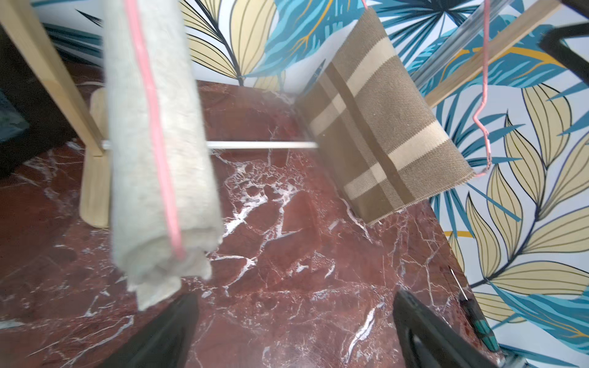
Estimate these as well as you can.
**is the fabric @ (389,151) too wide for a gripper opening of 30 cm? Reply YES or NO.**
NO

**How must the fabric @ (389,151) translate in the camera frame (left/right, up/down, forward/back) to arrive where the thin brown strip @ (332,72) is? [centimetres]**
left: 9.0 cm, up: 15.9 cm and forward: 5.7 cm

